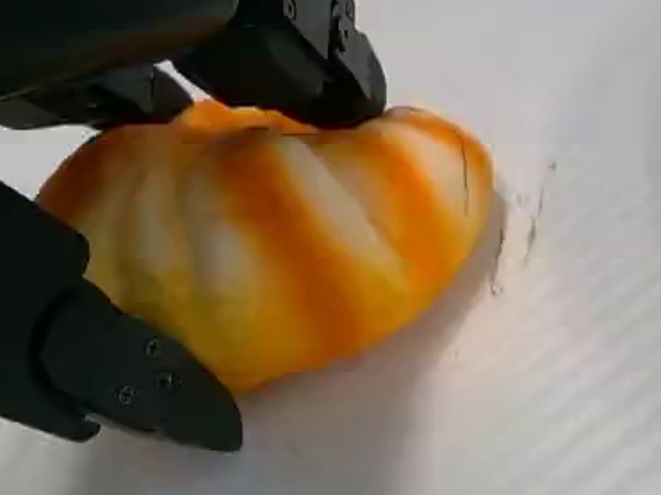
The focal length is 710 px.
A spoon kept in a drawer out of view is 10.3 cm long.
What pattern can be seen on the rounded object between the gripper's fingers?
It has broad orange stripes alternating with pale, whitish ones.
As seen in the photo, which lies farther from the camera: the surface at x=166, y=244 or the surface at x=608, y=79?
surface at x=608, y=79
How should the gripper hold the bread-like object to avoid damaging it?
Gently, without squeezing hard.
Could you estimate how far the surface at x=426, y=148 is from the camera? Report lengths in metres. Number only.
0.140
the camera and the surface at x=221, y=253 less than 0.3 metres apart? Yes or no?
yes
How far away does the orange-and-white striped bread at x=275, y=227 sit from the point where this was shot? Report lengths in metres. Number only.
0.127
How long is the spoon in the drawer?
The spoon is 10.3 cm long.
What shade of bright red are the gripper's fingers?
They aren't red; they're black.
